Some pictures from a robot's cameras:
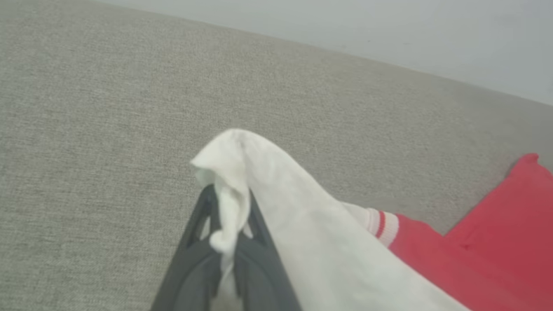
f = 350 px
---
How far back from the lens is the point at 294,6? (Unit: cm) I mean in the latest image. 58.2
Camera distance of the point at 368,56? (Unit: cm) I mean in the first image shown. 66.4
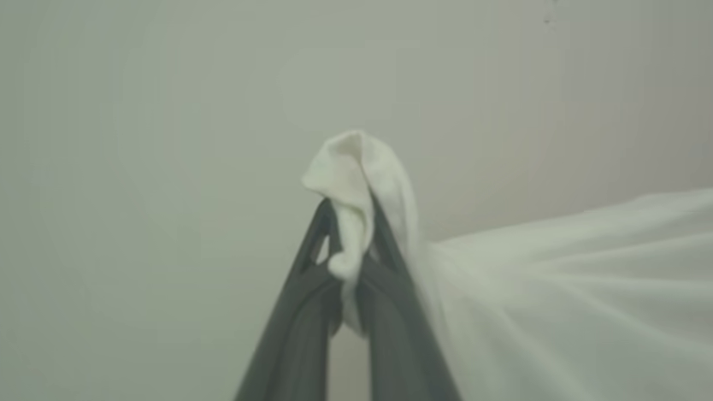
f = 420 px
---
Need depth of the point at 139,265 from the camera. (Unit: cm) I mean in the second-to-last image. 16.2
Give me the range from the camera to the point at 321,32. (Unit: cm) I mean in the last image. 41.0
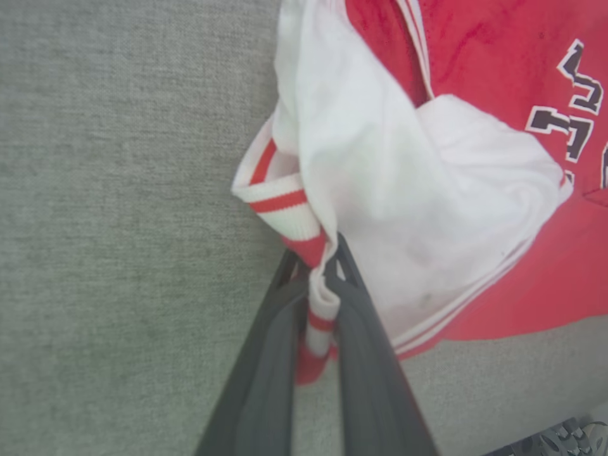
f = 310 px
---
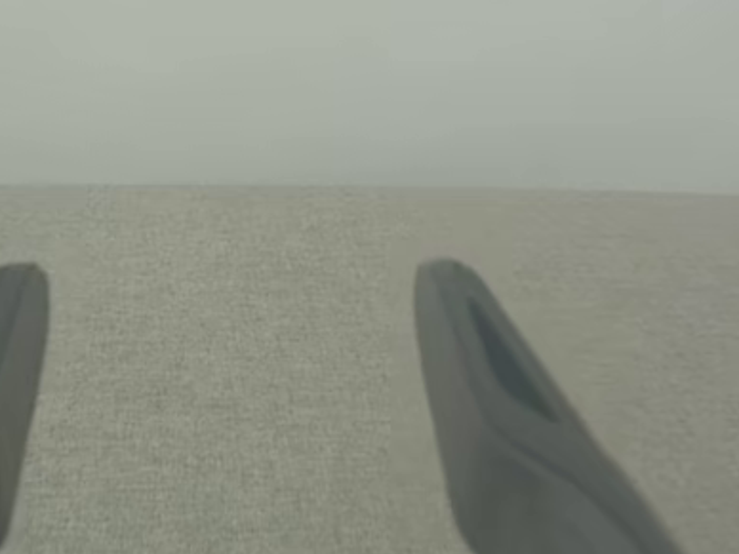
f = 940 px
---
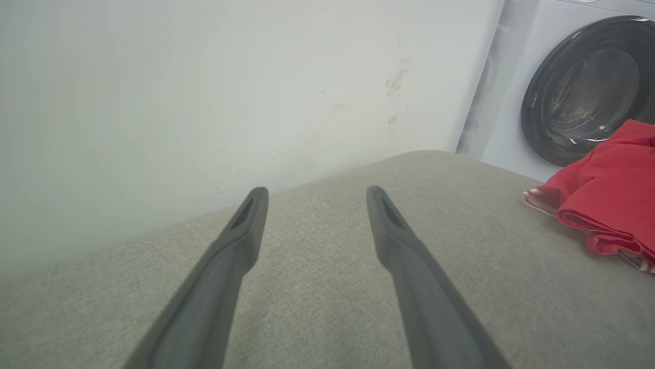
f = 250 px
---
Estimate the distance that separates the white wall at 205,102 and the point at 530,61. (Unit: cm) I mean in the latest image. 86.4
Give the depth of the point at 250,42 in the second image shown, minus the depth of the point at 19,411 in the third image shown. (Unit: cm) 29.3
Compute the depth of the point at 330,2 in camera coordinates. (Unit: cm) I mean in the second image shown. 41.0
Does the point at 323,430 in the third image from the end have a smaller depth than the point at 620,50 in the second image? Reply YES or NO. YES
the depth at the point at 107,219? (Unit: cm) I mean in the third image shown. 11.0
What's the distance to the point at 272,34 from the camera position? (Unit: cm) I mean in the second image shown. 40.3
